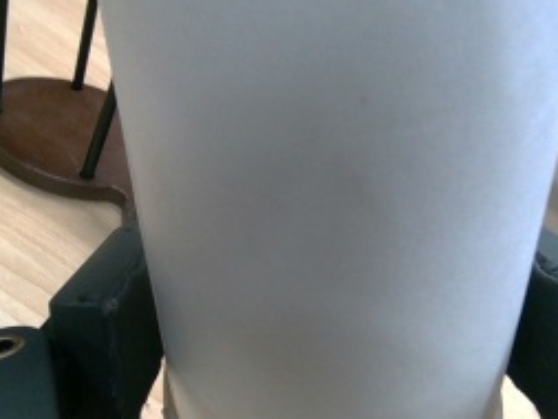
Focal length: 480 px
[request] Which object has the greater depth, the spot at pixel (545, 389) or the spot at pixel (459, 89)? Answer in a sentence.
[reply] The spot at pixel (545, 389) is the farther one.
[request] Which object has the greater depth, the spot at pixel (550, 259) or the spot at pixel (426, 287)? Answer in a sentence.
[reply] The spot at pixel (550, 259) is the farther one.
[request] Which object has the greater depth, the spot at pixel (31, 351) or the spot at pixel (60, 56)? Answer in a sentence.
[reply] The spot at pixel (60, 56) is the farther one.
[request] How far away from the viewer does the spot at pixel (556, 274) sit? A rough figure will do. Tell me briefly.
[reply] 72 millimetres or so.
